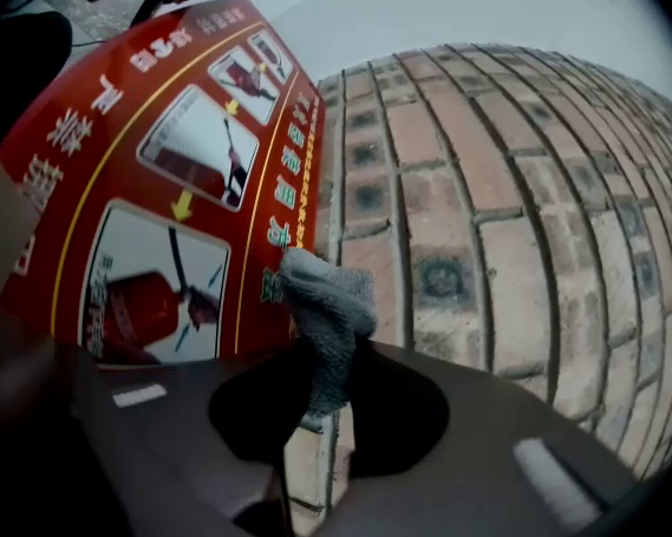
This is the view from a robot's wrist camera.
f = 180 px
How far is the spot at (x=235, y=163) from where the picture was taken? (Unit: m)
About 0.089 metres.
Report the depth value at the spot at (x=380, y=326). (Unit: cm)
I'd say 13.8 centimetres.
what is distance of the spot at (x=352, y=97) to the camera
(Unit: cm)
22.0 centimetres.
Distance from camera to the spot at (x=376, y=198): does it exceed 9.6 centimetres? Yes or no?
Yes
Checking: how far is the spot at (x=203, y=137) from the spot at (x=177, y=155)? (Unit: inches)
Best guess: 0.8 inches.
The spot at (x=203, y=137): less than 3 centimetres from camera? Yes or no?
No
